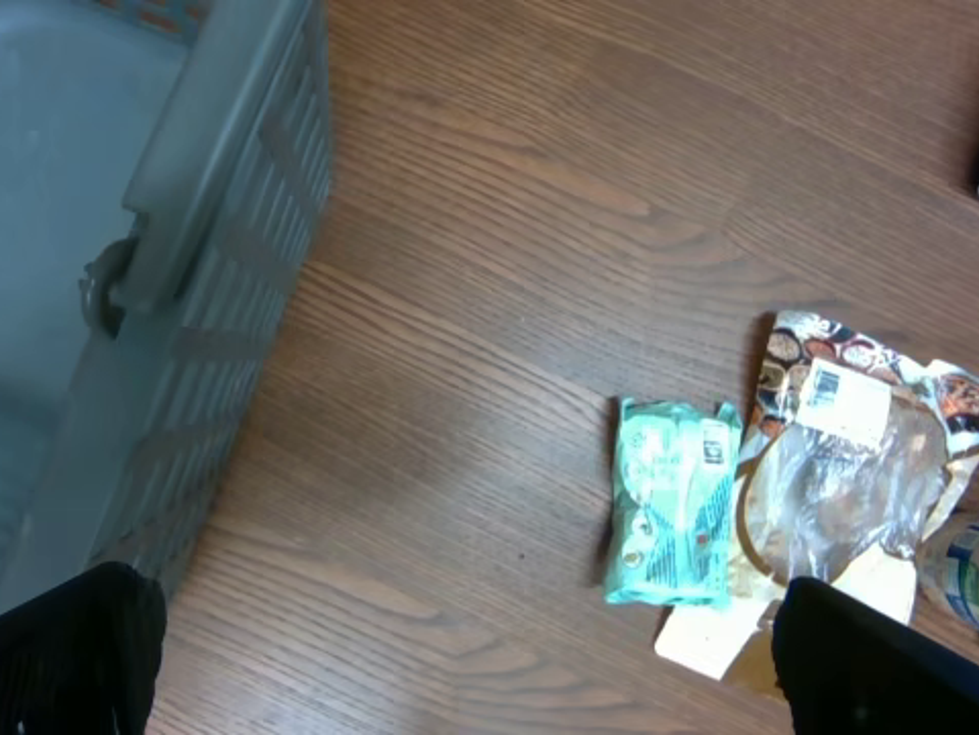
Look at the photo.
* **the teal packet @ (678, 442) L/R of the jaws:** right
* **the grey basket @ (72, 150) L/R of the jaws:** left
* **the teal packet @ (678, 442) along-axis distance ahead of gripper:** 26.1 cm
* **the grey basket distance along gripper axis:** 32.8 cm
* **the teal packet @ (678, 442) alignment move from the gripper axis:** 12.8 cm right; 13.7 cm down
